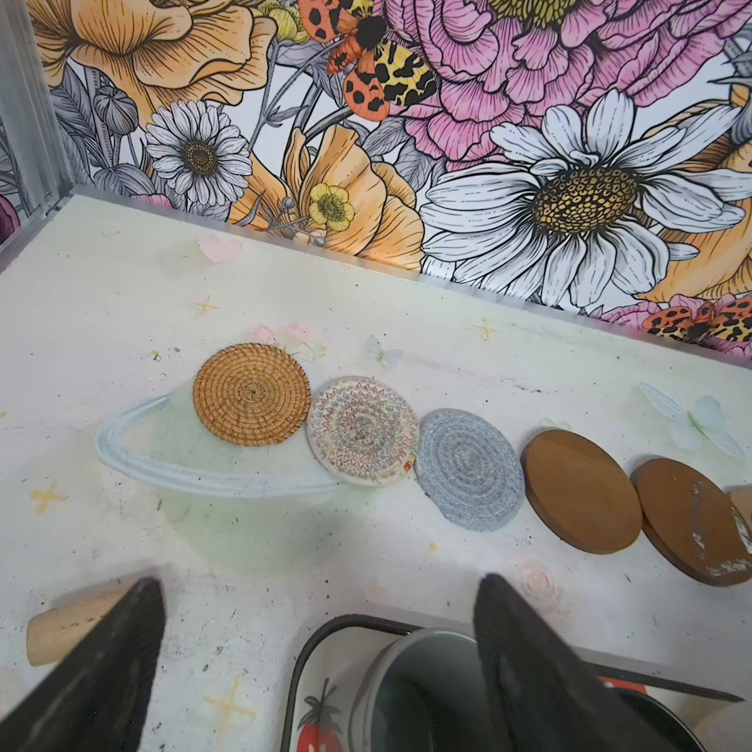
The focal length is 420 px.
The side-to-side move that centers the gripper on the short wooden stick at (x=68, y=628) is 6 inches to the left.
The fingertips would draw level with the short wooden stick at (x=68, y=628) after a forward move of 4 inches.
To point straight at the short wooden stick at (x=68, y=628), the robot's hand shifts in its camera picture down.
